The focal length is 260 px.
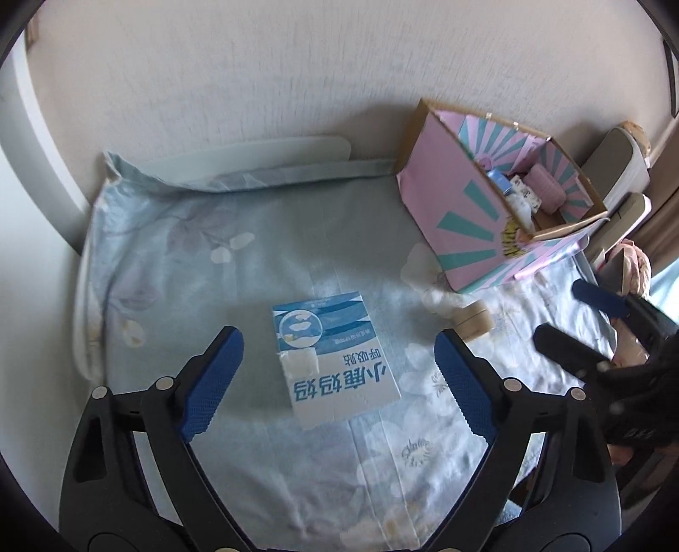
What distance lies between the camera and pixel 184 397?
0.070 m

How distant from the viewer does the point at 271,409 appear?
0.171m

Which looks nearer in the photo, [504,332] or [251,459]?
[251,459]

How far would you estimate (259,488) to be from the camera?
13.4cm

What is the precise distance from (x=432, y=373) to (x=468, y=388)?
138 mm

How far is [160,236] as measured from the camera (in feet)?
0.668

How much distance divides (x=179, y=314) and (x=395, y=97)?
11.68 inches

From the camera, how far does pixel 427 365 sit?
0.216 metres

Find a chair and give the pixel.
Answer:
(619, 169)

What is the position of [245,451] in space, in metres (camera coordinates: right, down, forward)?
(-0.067, 0.126, 0.146)

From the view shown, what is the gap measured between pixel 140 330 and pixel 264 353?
0.105 meters

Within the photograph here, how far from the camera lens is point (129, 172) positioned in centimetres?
20.2

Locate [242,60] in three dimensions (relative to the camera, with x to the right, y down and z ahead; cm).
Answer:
(-8.5, -18.7, 15.9)

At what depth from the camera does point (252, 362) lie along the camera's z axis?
0.185 meters

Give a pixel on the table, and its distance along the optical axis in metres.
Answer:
(178, 237), 0.212 metres

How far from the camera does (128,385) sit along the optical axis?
0.133 metres

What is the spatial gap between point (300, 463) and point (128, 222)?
26.7 centimetres

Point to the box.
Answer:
(462, 221)
